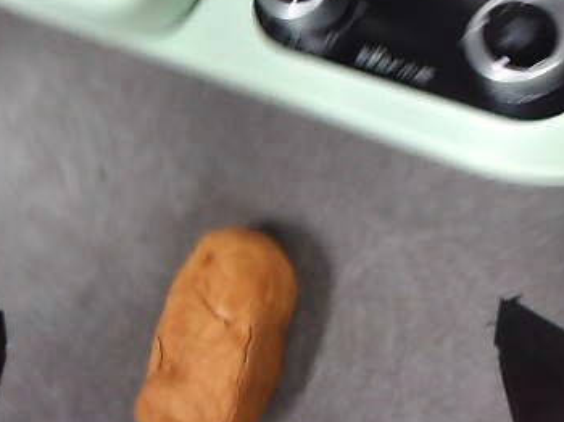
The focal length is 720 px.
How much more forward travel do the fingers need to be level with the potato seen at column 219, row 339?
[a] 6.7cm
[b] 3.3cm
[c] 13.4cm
[c] 13.4cm

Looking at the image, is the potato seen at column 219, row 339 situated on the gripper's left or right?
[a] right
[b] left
[b] left

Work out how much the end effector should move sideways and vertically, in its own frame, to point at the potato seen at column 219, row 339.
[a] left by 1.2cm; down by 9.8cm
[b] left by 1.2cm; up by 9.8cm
[a] left by 1.2cm; down by 9.8cm

